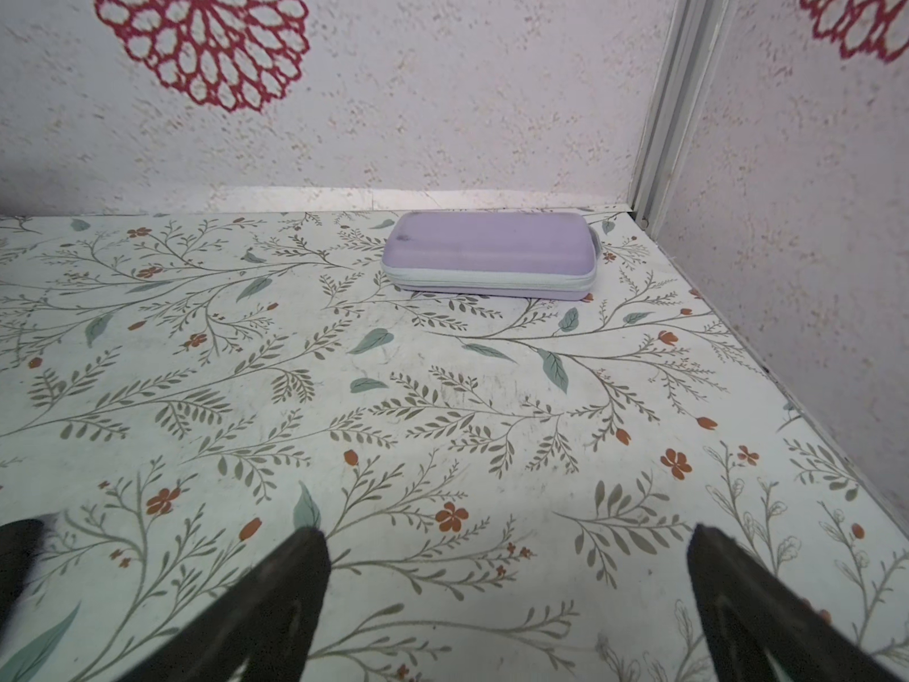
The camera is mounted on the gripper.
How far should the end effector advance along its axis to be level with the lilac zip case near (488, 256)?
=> 248 mm
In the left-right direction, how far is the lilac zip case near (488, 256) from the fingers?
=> left: 20 mm
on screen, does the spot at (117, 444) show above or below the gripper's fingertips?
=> above
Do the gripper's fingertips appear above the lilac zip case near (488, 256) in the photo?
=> no
